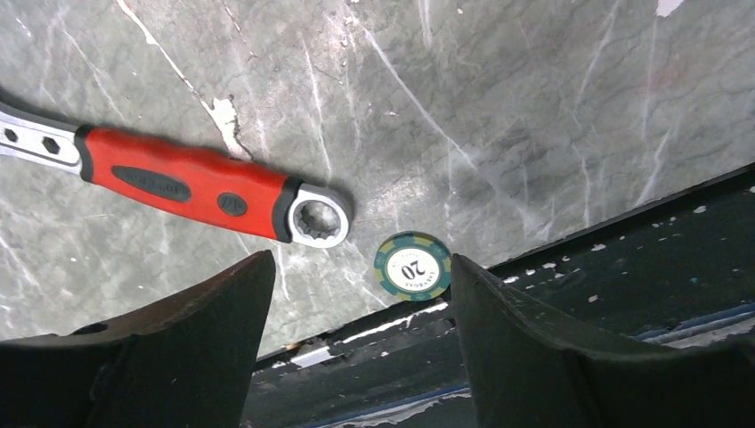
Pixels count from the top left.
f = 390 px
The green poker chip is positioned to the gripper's right.
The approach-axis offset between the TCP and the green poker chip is 2.5 cm.
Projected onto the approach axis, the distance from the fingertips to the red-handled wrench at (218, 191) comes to 3.9 cm.
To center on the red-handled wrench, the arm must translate left.
